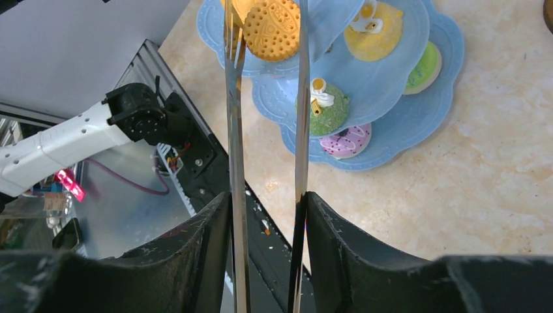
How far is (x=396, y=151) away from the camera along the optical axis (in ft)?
1.119

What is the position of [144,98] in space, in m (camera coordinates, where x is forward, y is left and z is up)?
(0.445, 0.210, 0.096)

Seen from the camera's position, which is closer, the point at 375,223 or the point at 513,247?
the point at 513,247

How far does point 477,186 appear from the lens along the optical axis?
1.001 feet

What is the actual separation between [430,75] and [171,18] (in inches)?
24.68

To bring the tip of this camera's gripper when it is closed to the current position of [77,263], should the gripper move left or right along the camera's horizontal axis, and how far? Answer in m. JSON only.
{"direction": "left", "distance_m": 0.021}

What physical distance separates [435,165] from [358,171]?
92 millimetres

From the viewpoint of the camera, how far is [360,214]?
1.205ft

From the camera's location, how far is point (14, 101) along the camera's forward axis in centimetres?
62.7

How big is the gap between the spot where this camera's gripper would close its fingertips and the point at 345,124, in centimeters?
17.0

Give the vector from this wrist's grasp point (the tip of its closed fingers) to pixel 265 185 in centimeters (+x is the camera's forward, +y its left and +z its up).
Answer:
(30.2, 1.5, -2.3)

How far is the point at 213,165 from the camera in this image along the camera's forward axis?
51.1 centimetres

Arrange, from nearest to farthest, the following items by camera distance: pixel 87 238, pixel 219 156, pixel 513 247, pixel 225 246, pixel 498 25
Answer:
pixel 225 246, pixel 513 247, pixel 498 25, pixel 219 156, pixel 87 238

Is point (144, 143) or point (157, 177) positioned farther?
point (144, 143)

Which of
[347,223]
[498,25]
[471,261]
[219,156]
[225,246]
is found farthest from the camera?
[219,156]

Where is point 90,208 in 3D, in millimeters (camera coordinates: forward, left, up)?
(707, 470, -126)

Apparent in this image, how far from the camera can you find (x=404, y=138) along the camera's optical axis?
340mm

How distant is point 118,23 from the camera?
2.088 ft

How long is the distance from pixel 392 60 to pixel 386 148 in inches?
4.66

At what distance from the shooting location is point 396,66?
0.867ft

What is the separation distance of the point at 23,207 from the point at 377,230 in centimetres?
91.5

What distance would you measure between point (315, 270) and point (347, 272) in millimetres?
48

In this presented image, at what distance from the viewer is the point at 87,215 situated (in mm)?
712

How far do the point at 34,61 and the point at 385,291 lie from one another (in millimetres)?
802

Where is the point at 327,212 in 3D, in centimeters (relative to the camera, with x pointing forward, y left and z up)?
(11.3, -2.0, -2.1)

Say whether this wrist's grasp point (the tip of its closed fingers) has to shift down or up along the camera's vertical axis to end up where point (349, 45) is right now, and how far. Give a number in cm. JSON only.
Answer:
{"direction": "up", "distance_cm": 13.5}

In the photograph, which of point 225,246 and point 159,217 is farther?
point 159,217
